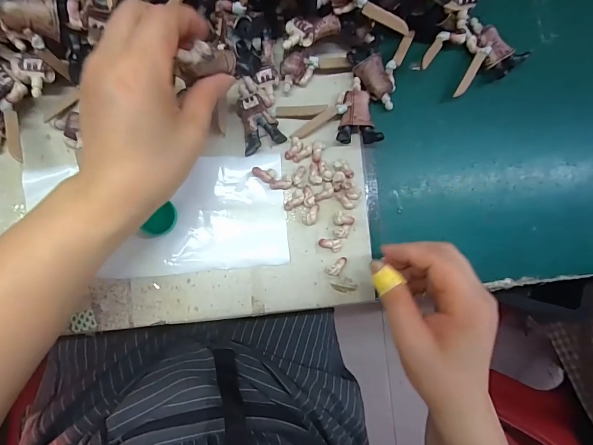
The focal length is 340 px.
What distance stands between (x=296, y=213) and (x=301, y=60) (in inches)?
5.19

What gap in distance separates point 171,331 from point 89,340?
0.098 meters

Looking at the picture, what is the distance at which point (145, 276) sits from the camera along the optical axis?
0.274 m

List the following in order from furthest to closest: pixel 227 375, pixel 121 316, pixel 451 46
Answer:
pixel 227 375 > pixel 451 46 > pixel 121 316

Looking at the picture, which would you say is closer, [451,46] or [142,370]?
[451,46]

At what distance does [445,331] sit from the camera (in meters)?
0.233

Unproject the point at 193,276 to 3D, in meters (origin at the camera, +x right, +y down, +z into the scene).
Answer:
(-0.089, 0.047, 0.282)

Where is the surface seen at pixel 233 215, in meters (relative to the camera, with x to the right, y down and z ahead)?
(-0.056, -0.006, 0.292)

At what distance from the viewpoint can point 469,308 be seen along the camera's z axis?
22.7cm

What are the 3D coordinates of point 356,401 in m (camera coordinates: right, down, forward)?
(0.075, 0.229, 0.443)

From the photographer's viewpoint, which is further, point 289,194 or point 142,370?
point 142,370

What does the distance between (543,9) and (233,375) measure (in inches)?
19.44

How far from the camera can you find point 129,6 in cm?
17.7

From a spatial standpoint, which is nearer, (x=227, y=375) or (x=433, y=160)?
(x=433, y=160)

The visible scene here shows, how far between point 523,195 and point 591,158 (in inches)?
3.45

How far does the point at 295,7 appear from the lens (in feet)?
0.970

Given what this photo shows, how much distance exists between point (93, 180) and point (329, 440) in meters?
0.391

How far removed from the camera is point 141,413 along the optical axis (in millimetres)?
345

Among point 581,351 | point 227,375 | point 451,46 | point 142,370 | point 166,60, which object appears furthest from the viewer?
point 581,351

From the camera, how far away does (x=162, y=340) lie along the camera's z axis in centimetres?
43.4

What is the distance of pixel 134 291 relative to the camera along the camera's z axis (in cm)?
27.2

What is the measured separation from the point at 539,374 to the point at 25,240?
1.326m

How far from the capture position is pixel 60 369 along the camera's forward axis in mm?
387
